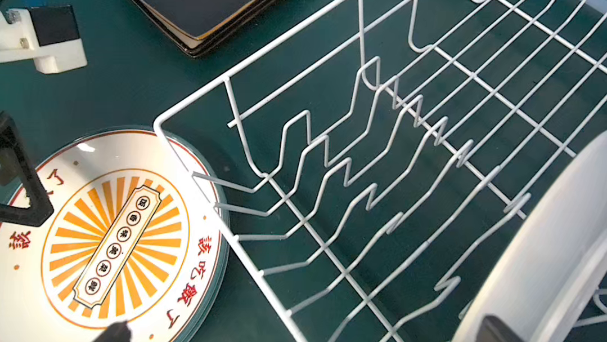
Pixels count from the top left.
Give the horizontal direction the top round plate at (549, 271) has to move in to be centred in the image.
1: left
2: right
-> 1
left or right: which way does the top round plate at (549, 271) go to reach the printed round plate at (125, 257)?
1: right
2: left
-> 2
If the robot picked up the printed round plate at (125, 257) and carried it to the top round plate at (549, 271), would that object end up farther from the camera or closer to it than where it started?
1: farther
2: closer
-> 2
